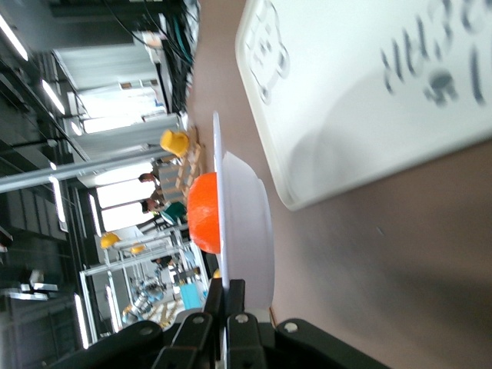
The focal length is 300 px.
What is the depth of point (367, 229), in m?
0.280
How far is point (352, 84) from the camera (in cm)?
25.2
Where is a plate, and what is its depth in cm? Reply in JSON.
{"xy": [242, 231], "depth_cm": 17.1}
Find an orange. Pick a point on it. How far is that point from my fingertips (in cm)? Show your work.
Where the fingertips would meet: at (228, 294), depth ≈ 16.4 cm
Orange: at (205, 211), depth ≈ 21.0 cm
Ahead = object depth - fingertip depth = 21.0 - 16.4 = 4.6 cm
Right of the fingertips ≈ -1.9 cm
Down from the fingertips ≈ -4.1 cm
Distance = √(ahead² + right² + down²) = √(4.6² + (-1.9)² + (-4.1)²) = 6.4 cm
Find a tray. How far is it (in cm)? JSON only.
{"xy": [368, 92], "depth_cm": 23.7}
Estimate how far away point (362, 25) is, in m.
0.226
